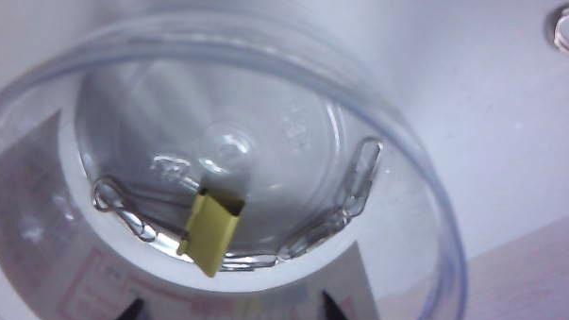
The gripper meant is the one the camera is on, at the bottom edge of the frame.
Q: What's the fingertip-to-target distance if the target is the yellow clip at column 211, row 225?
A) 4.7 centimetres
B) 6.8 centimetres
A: A
